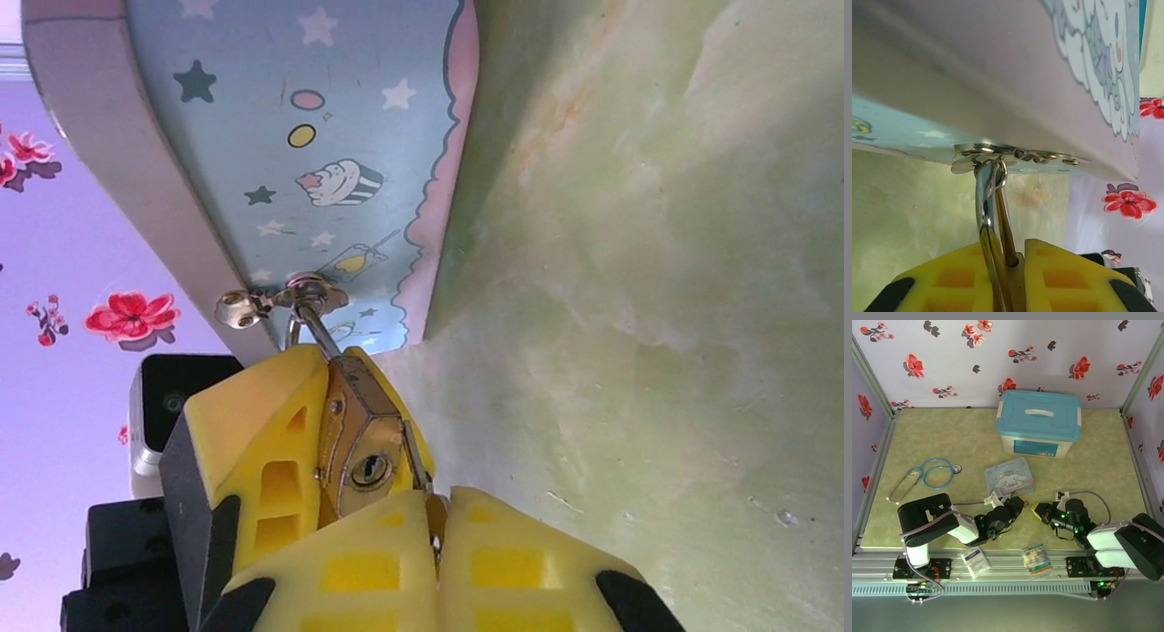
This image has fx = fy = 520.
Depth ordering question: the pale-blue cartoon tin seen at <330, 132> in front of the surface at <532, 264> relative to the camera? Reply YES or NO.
YES
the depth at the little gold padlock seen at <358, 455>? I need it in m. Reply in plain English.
The little gold padlock seen at <358, 455> sits about 0.108 m away.
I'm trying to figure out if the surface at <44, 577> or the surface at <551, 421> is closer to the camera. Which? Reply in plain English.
It's the surface at <551, 421>.
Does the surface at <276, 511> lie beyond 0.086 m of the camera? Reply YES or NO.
YES
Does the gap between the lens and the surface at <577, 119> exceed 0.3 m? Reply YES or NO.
NO
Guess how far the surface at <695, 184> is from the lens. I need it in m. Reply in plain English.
Somewhere near 0.091 m.
